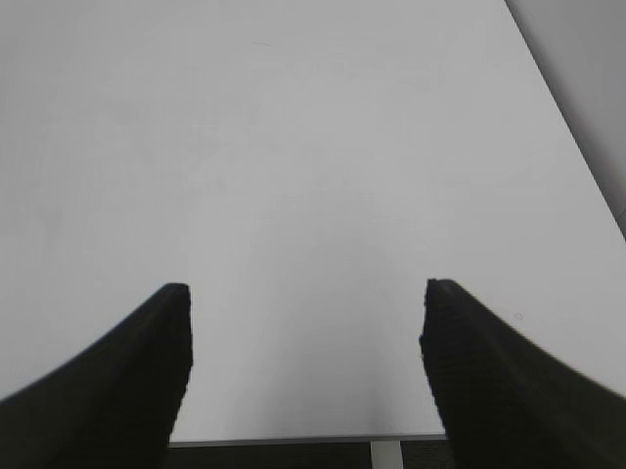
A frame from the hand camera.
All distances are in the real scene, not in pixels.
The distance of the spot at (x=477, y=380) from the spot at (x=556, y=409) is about 2.3 cm.
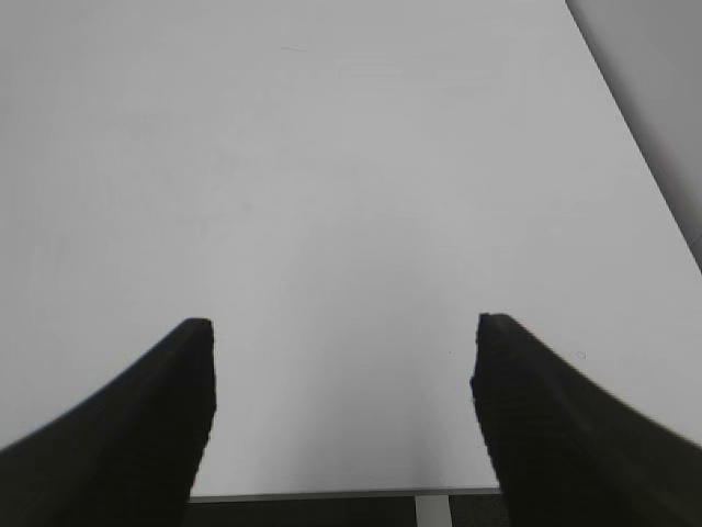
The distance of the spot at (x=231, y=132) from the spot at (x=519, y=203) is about 26.6 cm.
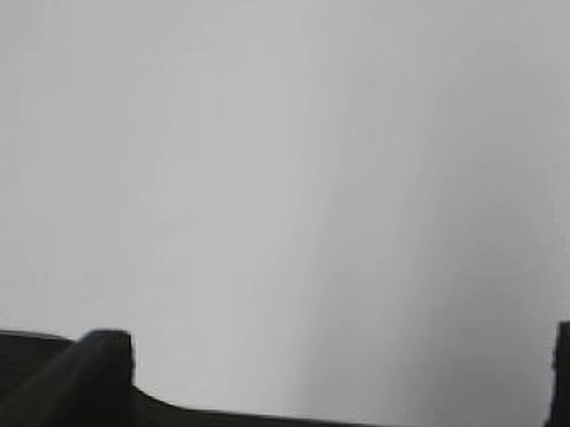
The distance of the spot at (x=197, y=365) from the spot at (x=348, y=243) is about 8.2 cm.
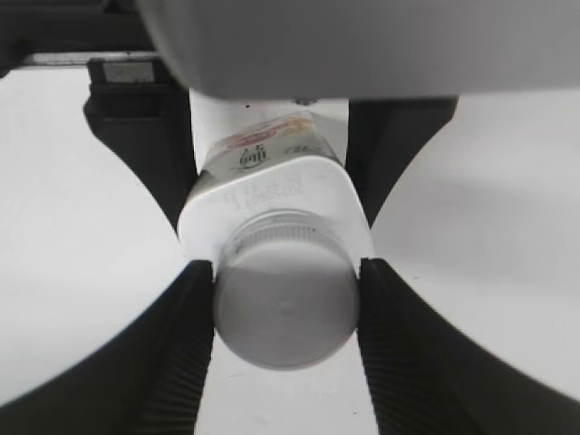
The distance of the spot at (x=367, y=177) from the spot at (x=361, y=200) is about 1.2 cm.
